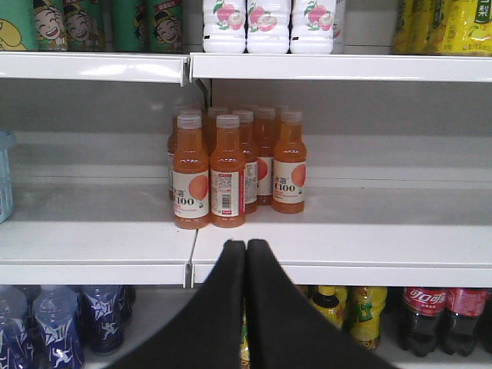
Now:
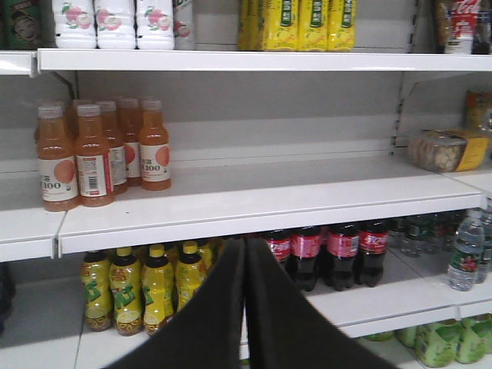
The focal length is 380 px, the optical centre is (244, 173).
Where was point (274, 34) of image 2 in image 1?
[463, 33]
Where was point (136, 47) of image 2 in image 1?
[288, 51]
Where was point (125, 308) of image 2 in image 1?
hidden
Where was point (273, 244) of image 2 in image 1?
[425, 294]
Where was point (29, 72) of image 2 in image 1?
[180, 80]
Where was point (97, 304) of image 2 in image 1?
hidden
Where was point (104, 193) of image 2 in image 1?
[237, 213]
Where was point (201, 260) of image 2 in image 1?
[339, 304]
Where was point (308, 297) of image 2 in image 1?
[462, 361]
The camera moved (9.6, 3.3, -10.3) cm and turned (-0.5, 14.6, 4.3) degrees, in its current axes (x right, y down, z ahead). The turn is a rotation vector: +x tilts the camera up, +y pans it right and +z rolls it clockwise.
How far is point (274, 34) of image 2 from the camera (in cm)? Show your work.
In image 1: (463, 33)
Lens distortion: small
Corrected for the turn = (463, 33) rotated by (0.5, -14.6, -4.3) degrees = (339, 32)
Shift in x = 339 - 274 = 65 px
Pixels from centre = 339 - 244 = 95 px
Depth = (focal length * move right - pixels from centre * move ahead) / shift = (380 * 9.6 - 95 * (-10.3)) / 65 = (3648 - (-978.5)) / 65 = 4626.5 / 65 = 71.2 cm
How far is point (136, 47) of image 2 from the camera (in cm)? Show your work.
In image 1: (288, 51)
Lens distortion: small
Corrected for the turn = (288, 51) rotated by (0.5, -14.6, -4.3) degrees = (181, 47)
Shift in x = 181 - 136 = 45 px
Pixels from centre = 181 - 244 = -63 px
Depth = (focal length * move right - pixels from centre * move ahead) / shift = (380 * 9.6 - (-63) * (-10.3)) / 45 = (3648 - 648.9) / 45 = 2999.1 / 45 = 66.6 cm
